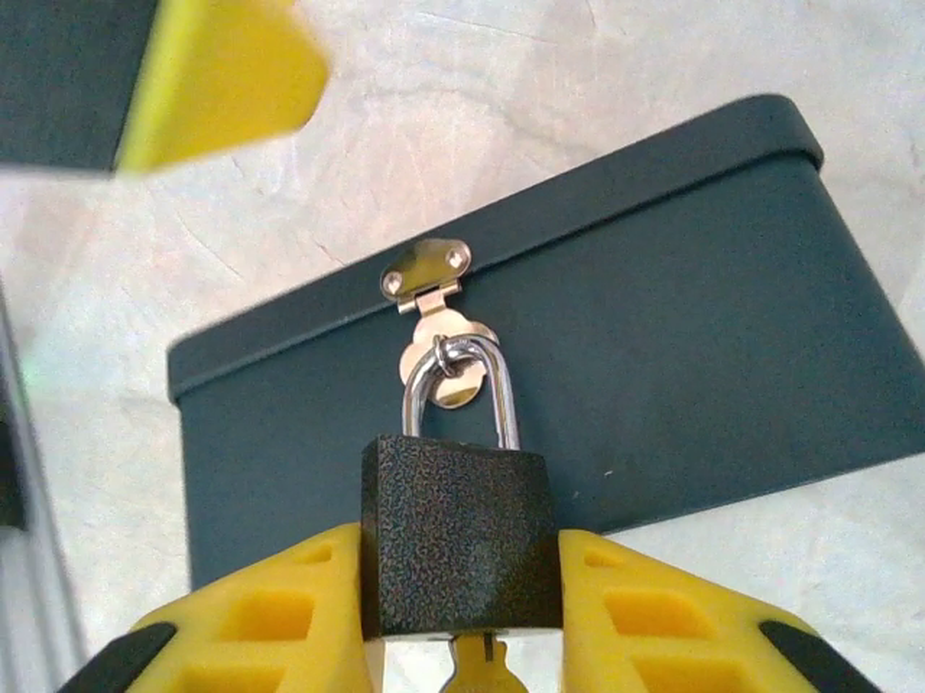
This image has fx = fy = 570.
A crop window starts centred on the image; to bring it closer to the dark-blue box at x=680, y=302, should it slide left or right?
right
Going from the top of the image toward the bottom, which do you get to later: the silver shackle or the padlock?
the padlock
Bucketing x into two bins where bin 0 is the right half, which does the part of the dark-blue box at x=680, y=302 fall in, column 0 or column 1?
column 0
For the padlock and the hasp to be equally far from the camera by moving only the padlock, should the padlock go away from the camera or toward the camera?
away from the camera
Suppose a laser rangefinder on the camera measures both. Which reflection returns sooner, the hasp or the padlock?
the padlock
